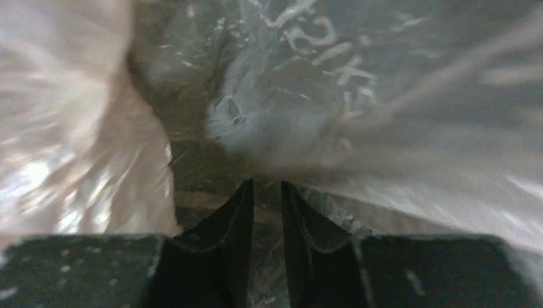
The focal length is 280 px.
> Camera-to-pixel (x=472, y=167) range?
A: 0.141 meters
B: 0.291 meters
A
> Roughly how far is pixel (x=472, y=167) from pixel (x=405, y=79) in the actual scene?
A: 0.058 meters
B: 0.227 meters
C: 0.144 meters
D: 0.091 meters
A
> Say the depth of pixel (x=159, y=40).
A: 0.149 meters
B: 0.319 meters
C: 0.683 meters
A
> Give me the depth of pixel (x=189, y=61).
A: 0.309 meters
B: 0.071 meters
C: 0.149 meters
C
